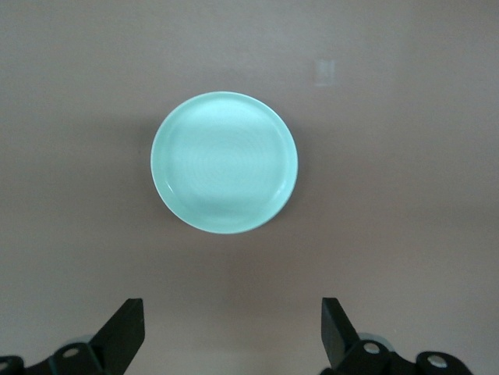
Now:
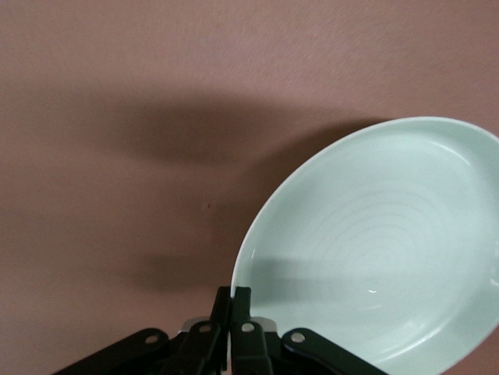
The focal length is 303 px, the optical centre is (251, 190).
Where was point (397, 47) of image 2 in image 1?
[203, 72]
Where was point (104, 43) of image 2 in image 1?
[82, 86]
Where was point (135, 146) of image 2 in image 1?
[101, 128]
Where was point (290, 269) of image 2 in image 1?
[179, 176]
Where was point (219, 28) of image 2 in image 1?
[128, 74]
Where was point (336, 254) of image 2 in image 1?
[200, 168]
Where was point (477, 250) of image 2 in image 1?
[270, 159]
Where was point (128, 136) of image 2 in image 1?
[98, 124]
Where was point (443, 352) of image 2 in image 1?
[265, 213]
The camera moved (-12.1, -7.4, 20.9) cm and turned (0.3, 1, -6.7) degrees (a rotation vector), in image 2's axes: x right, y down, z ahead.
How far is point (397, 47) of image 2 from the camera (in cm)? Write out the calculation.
Match in image 1: (203, 72)
Lens distortion: small
Corrected for the turn = (203, 72) rotated by (-0.3, -1, 6.7) degrees = (212, 68)
Disparity in x = 212 - 397 = -185 px
Pixels from centre = 212 - 251 = -39 px
Depth = (focal length * move right - pixels from centre * move ahead) / disparity = (303 * (-12.1) - (-39) * 20.9) / (-185) = (-3666.3 - (-815.1)) / (-185) = -2851.2 / (-185) = 15.4 cm
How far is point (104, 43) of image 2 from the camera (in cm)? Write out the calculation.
Match in image 1: (82, 86)
Lens distortion: small
Corrected for the turn = (82, 86) rotated by (-0.3, -1, 6.7) degrees = (89, 67)
Disparity in y = 67 - 43 = 24 px
Pixels from centre = 67 - 190 = -123 px
Depth = (focal length * move down - pixels from centre * move ahead) / disparity = (303 * (-7.4) - (-123) * 20.9) / 24 = (-2242.2 - (-2570.7)) / 24 = 328.5 / 24 = 13.7 cm
